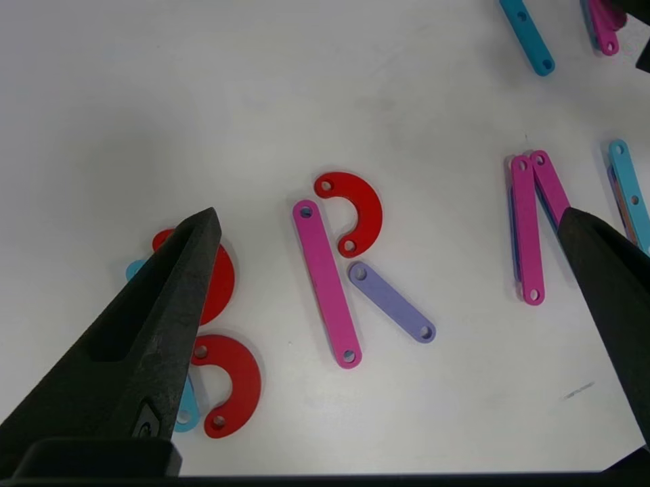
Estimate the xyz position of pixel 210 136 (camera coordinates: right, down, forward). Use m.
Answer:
(-0.086, -0.081, 0.337)

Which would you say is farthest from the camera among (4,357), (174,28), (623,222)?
(623,222)

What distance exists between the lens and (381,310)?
0.35 meters

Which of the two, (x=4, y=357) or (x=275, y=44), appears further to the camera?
(x=275, y=44)

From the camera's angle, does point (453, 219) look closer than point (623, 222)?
Yes

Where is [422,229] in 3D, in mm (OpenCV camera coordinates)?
(82, -11, 358)

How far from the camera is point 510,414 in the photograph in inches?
14.01

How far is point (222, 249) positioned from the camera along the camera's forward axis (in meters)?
0.32

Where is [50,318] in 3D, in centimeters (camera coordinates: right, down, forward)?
(-18.3, 5.1, 30.6)

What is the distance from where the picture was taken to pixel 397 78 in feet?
1.21

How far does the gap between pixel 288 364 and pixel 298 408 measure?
0.03m

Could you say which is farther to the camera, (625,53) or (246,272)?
(625,53)

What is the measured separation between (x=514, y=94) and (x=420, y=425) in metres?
0.30

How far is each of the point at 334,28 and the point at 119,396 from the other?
1.173 feet

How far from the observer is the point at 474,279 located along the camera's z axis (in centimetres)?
36.2

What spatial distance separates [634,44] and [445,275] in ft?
1.05

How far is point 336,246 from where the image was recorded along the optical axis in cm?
34.5

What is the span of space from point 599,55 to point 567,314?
0.845ft

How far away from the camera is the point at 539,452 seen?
1.171 ft

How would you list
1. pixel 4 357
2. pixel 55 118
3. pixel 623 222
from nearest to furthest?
1. pixel 4 357
2. pixel 55 118
3. pixel 623 222

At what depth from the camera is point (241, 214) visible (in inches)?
13.16

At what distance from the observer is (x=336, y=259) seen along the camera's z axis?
1.126ft

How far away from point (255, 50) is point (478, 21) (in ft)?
0.67
